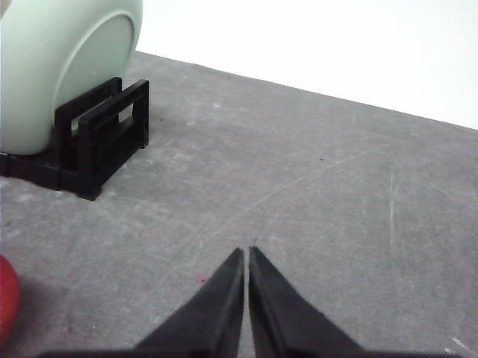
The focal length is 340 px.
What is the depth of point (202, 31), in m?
0.68
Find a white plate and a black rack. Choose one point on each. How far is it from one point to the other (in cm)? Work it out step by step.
White plate: pixel (65, 46), depth ≈ 24.2 cm
Black rack: pixel (84, 156), depth ≈ 28.4 cm
Gap in the image plane ≈ 7.6 cm
Depth gap = 28.4 − 24.2 = 4.2 cm
Total distance = √(gap in the image plane² + depth gap²) = √(7.6² + 4.2²) = 8.7 cm
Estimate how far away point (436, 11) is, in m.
0.60
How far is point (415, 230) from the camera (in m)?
0.36
